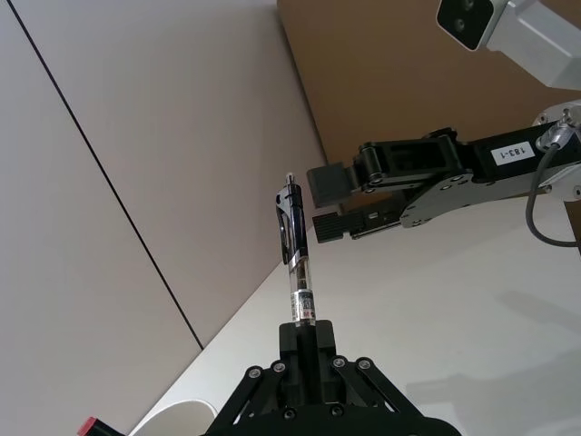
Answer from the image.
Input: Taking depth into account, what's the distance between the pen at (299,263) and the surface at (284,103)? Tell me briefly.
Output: Around 76.1 cm, point to point.
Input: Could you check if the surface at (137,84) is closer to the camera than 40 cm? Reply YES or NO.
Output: NO
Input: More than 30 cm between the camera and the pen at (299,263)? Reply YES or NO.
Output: NO
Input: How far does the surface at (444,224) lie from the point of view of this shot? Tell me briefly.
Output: The depth is 68.2 cm.
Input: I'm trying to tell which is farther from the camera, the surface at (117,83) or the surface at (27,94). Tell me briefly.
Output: It would be the surface at (117,83).
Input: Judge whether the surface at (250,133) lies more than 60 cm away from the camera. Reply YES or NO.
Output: YES
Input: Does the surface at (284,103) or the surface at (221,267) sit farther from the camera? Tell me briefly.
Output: The farther one is the surface at (284,103).
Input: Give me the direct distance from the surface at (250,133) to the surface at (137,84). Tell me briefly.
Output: roughly 25.8 cm
